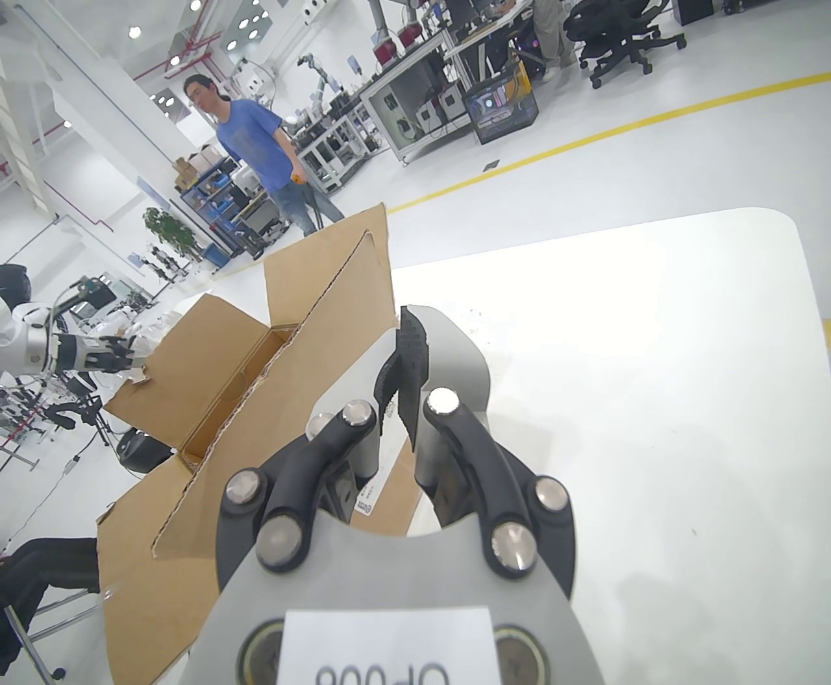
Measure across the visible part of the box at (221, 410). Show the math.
Real size ~ 44.0 cm
Edges: (104, 594), (343, 220)
Apparent size = sqrt((343 - 104)**2 + (594 - 220)**2) = 444 px
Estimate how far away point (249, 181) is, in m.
4.240
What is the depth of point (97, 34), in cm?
348.7
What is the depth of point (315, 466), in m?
0.068
